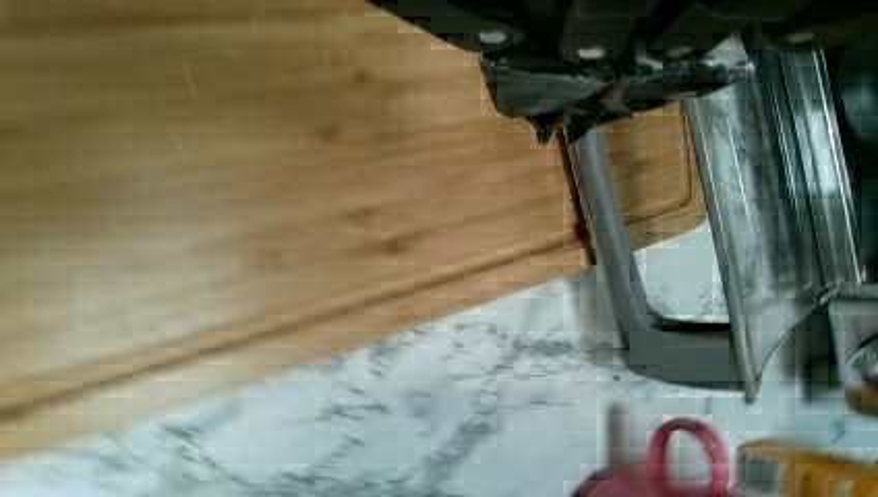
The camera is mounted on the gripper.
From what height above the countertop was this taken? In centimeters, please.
25.6 cm.
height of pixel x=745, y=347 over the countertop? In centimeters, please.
8.3 cm.
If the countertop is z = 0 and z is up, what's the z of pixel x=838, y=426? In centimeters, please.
0.0 cm.
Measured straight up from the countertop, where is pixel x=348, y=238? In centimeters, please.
1.6 cm.
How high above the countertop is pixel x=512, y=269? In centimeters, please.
1.8 cm.
